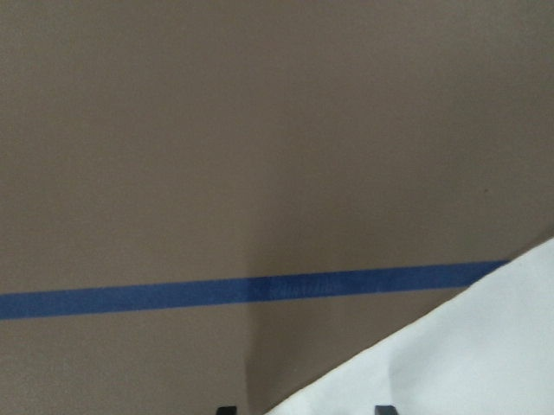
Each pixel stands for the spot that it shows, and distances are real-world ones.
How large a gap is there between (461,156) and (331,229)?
2.37 inches

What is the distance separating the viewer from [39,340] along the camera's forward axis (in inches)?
6.13

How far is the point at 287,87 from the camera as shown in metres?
0.16

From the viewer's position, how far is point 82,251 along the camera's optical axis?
6.10 inches

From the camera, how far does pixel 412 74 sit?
159 millimetres

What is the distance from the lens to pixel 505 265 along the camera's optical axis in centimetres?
16.4

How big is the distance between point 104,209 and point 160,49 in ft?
0.21

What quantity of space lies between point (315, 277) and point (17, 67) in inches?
5.45

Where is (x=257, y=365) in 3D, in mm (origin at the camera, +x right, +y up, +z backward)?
(-8, -62, -161)

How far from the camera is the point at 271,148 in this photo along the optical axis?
6.18 inches

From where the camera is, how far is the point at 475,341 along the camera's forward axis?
165 mm

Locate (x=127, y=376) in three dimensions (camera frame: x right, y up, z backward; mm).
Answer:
(-59, -66, -159)

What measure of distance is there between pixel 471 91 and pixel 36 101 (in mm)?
168

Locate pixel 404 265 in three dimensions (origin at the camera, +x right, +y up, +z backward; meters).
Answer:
(0.051, -0.023, -0.163)

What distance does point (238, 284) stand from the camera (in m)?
0.16

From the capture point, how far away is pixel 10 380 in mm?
156

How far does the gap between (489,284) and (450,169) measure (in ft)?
0.16

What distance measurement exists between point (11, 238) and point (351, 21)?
0.15m
